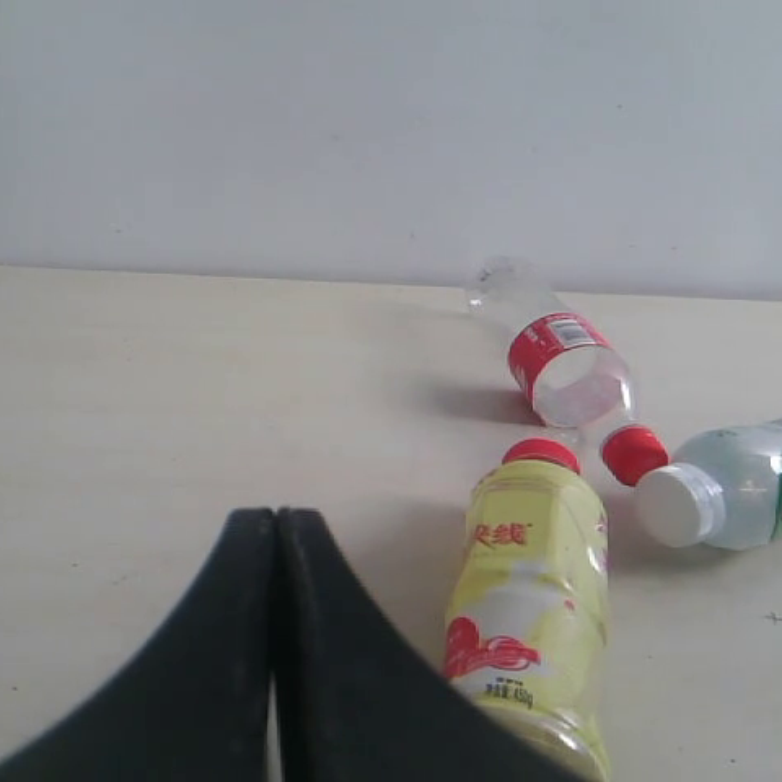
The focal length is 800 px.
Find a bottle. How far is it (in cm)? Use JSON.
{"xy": [528, 598], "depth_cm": 31.1}
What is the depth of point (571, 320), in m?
0.513
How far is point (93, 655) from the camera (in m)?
0.341
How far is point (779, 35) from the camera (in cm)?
64.7
